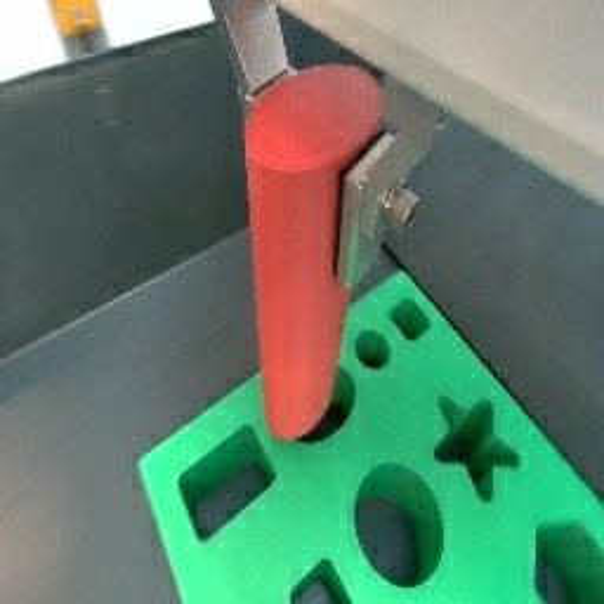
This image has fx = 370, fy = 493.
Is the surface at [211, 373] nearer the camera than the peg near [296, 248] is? no
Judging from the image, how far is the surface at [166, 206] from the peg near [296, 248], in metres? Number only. 0.257
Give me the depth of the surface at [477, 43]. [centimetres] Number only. 6.7
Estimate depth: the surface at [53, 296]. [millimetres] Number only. 315
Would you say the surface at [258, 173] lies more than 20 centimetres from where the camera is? no
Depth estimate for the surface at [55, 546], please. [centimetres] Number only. 24.6
